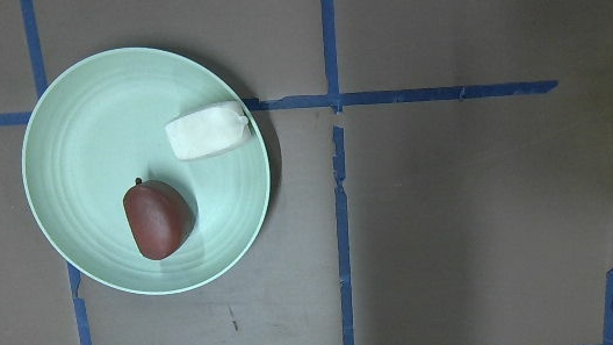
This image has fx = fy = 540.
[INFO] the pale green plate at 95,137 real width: 0.198 m
